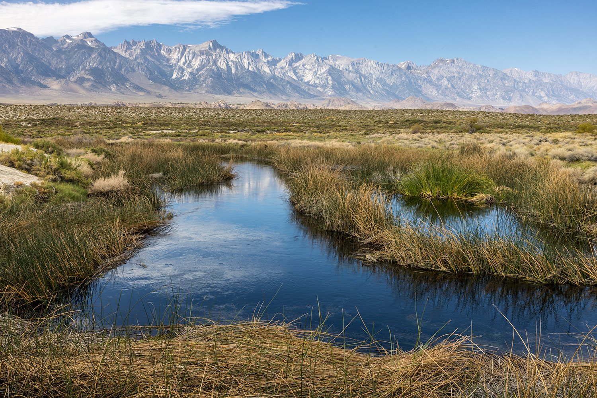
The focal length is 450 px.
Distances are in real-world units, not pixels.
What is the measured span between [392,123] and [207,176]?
4732cm

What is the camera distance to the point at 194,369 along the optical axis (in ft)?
13.2

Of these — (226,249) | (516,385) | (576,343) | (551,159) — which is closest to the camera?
(516,385)

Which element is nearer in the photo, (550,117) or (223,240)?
(223,240)

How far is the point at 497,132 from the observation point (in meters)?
44.0

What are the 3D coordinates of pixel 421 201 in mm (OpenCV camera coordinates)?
(3653, 89, 13289)

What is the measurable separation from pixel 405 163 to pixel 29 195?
12.4 meters

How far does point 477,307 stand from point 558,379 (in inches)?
113

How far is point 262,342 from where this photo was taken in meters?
4.59

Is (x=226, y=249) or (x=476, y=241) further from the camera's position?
(x=226, y=249)

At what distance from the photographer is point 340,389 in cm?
383

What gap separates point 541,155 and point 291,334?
20.1m

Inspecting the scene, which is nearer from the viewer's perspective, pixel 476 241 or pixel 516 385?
pixel 516 385

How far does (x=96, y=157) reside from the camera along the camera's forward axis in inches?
690

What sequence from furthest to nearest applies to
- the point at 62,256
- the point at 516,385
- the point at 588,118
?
the point at 588,118 → the point at 62,256 → the point at 516,385

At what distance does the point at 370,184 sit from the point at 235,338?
7356mm

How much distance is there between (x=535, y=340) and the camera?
5.52 meters

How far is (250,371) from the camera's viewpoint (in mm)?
4059

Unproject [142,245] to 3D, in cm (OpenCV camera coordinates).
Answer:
(-325, 96, 928)

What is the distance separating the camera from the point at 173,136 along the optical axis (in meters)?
39.4

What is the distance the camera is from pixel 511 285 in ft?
23.5

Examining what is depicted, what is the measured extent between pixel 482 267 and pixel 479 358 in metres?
3.02

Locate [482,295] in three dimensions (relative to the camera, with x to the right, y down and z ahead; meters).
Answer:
(2.82, 1.49, 6.86)
